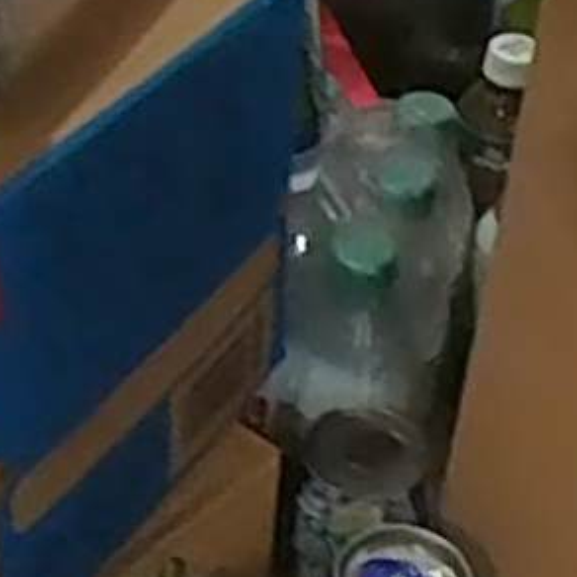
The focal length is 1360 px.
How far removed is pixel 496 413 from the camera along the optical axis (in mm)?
546

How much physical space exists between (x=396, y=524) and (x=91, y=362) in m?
0.190

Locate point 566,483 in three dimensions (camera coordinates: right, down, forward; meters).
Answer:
(0.107, 0.075, 0.540)

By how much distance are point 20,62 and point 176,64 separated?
0.057m

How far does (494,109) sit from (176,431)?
35.3 cm

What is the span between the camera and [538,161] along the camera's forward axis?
449mm

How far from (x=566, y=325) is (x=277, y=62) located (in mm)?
138

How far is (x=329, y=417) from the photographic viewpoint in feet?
1.969

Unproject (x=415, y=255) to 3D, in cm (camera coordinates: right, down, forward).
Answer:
(5.7, -1.5, 62.2)

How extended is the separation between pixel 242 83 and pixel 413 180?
0.681 feet

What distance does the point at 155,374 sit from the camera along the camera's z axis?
1.517ft

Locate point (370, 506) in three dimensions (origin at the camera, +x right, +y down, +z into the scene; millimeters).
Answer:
(34, 91, 573)

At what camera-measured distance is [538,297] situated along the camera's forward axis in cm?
48.8

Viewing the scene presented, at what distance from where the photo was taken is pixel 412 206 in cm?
63.1

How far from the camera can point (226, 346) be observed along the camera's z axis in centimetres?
51.1

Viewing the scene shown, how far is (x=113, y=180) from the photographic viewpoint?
39.4cm

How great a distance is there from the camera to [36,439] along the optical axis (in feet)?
1.343
